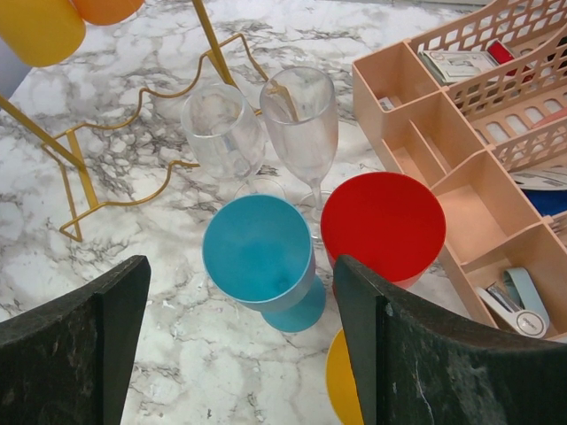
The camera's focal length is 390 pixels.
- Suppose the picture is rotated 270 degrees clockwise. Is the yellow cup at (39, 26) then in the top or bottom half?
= bottom
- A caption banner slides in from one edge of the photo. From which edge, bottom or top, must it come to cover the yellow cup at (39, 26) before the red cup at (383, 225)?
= top
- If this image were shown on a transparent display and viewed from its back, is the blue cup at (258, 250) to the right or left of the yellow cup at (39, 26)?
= left
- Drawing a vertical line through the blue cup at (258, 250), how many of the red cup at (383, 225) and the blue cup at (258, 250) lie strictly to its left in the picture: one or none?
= none
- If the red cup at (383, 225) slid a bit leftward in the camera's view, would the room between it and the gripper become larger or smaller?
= smaller
